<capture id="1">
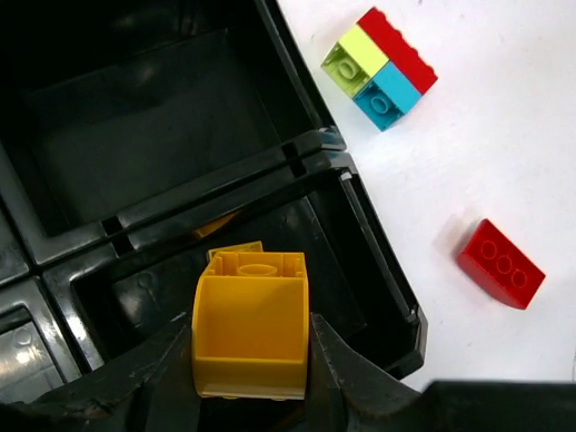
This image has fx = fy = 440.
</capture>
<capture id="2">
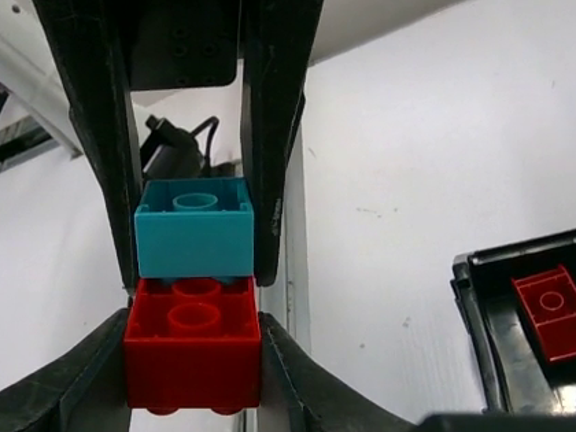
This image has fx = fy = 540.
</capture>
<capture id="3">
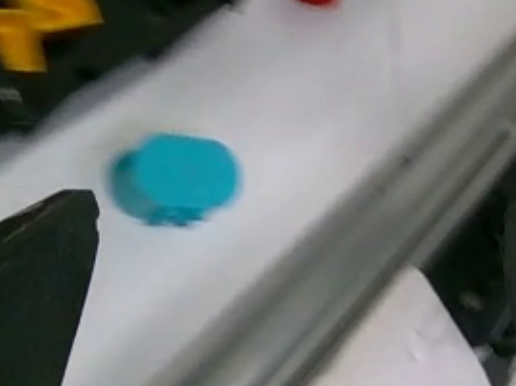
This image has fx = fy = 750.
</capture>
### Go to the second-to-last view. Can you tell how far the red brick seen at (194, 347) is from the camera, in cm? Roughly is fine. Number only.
12

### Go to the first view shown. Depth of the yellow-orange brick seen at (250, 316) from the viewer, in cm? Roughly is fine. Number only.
14

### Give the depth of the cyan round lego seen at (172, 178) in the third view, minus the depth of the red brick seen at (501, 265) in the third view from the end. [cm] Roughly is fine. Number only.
8

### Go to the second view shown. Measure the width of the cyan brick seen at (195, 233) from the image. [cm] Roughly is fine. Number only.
3

